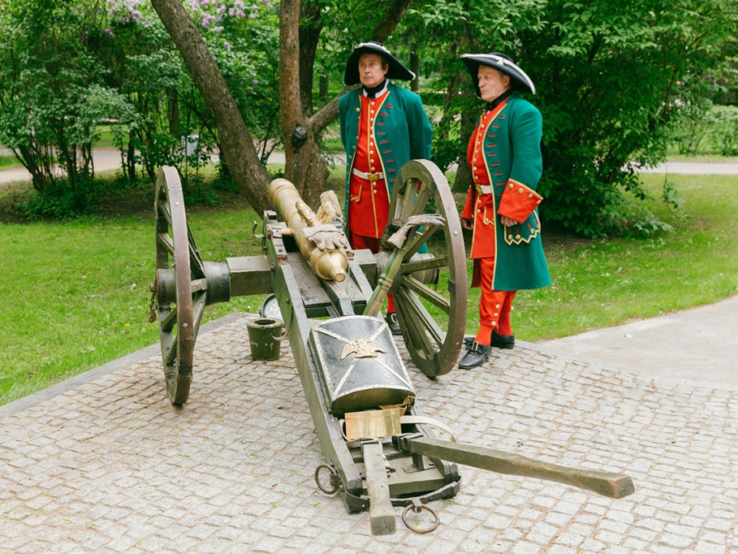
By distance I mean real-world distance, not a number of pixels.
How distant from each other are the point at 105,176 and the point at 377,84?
1025 centimetres

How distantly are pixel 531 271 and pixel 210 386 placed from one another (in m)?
2.19

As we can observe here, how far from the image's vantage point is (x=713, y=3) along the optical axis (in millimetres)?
8574

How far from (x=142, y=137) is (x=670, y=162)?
38.0 ft

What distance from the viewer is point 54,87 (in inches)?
431

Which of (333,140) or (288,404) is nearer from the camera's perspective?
(288,404)

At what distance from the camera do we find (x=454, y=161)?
30.8ft

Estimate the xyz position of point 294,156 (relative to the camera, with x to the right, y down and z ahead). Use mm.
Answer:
(-746, -1204, 8262)

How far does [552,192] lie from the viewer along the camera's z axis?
31.6 feet

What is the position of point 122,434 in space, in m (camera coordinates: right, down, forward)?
(-1.35, 0.86, 4.52)

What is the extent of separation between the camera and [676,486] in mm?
3908

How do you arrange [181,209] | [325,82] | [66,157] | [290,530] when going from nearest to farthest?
1. [290,530]
2. [181,209]
3. [66,157]
4. [325,82]

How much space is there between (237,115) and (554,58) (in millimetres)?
3362

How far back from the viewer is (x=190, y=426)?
463 cm

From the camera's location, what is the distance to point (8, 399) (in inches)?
203

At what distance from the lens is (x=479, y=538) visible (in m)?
3.43

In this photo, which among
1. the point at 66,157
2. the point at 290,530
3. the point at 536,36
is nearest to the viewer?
the point at 290,530

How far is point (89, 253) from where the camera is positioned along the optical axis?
9600mm

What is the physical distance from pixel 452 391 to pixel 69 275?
5.12 metres

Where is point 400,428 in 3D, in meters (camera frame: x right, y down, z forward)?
(0.14, 0.68, 3.72)

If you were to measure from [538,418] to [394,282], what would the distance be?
46.5 inches

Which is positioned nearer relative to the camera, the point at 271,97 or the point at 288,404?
the point at 288,404

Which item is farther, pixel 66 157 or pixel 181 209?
pixel 66 157
